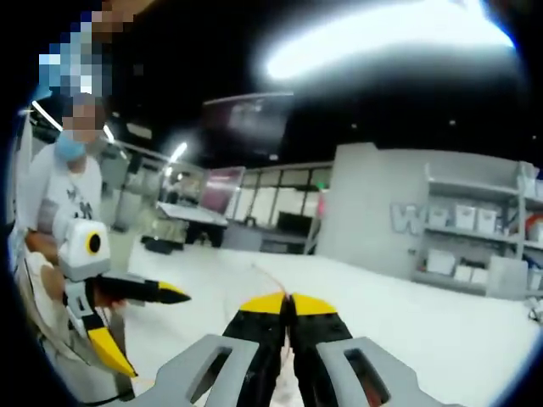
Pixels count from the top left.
Check which of the spot at pixel 388,183 and the spot at pixel 251,141 is farther from the camera.
[a] the spot at pixel 388,183 [b] the spot at pixel 251,141
[a] the spot at pixel 388,183
how far is it the spot at pixel 422,292 to the spot at pixel 193,326
[a] 3.1 ft [b] 4.6 ft
[a] 3.1 ft
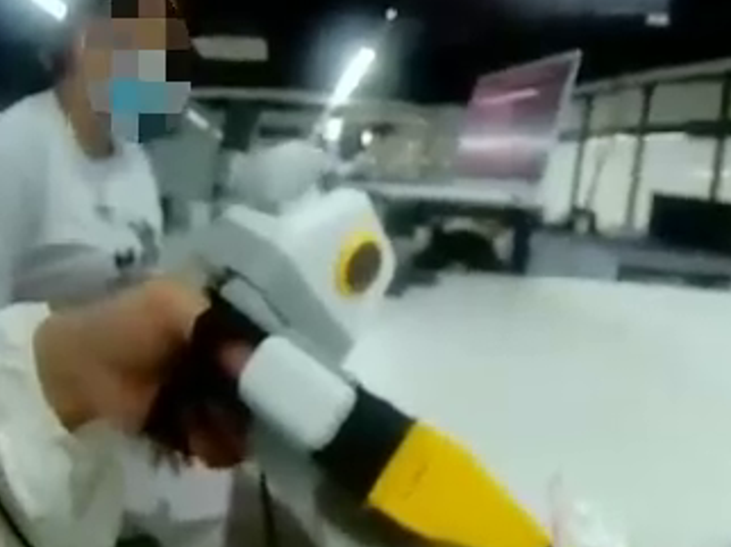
Check which of the spot at pixel 521,527 and the spot at pixel 693,125 is farther from the camera.
[a] the spot at pixel 693,125 [b] the spot at pixel 521,527
[a] the spot at pixel 693,125
how far is it the spot at pixel 682,155 to the spot at pixel 448,532
[a] 9.3 ft [b] 13.8 ft
[b] 13.8 ft
